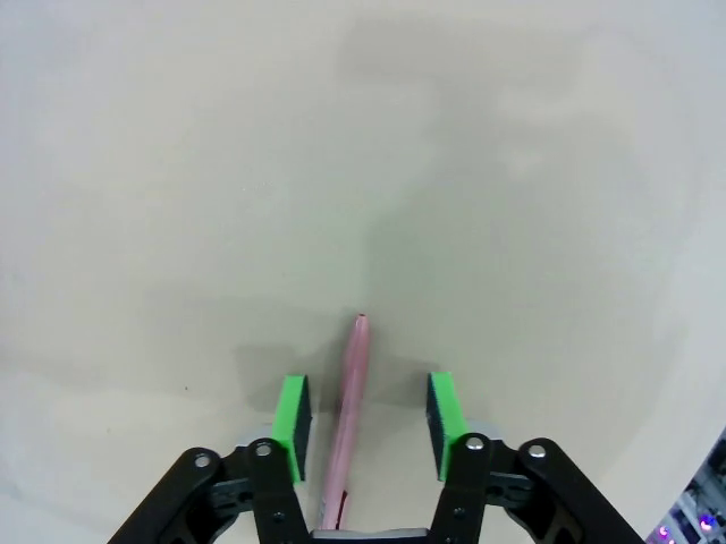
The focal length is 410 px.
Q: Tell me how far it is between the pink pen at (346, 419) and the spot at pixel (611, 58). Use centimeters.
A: About 17.1 centimeters apart.
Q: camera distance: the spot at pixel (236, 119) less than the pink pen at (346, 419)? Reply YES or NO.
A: YES
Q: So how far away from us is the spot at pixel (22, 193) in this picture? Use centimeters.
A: I'd estimate 12.2 centimeters.
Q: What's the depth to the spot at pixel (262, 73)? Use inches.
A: That's 4.5 inches.
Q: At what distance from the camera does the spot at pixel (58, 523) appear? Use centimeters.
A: Roughly 20.2 centimeters from the viewpoint.
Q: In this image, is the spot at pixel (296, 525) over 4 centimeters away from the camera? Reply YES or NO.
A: YES
